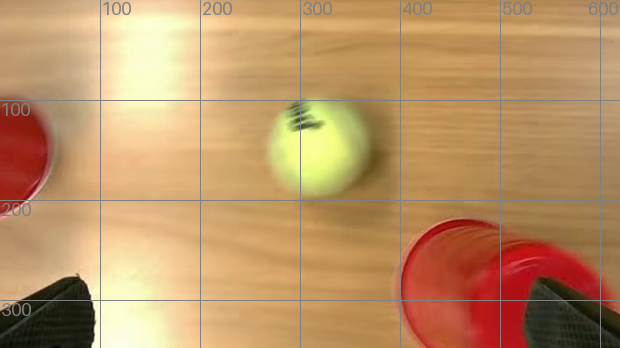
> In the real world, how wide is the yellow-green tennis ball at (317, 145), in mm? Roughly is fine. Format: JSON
{"value_mm": 67}
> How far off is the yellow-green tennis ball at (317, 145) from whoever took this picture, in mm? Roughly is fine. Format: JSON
{"value_mm": 269}
